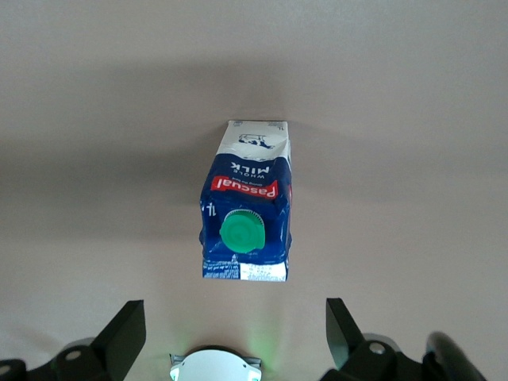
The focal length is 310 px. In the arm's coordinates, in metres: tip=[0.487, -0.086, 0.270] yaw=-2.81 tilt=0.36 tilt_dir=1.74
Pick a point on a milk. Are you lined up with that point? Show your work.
Milk: pixel (245, 210)
Spot straight below the gripper: (245, 230)
Offset right in the picture ≈ -0.001 m
Offset up in the picture ≈ 0.009 m
Picture right, in the arm's axes = (cos(yaw), sin(yaw)) = (cos(-2.81), sin(-2.81)) = (-0.946, -0.326)
Picture up, in the arm's axes = (-sin(yaw), cos(yaw)) = (0.326, -0.946)
Move = offset right × picture right + offset up × picture up = -0.001 × (-0.946, -0.326) + 0.009 × (0.326, -0.946) = (0.004, -0.008) m
New position = tip + move = (0.487, -0.086) + (0.004, -0.008) = (0.491, -0.094) m
Distance to move = √(0.004² + (-0.008)²) = 0.009 m
Lined up (within 0.02 m)? 0.009 < 0.02, so yes
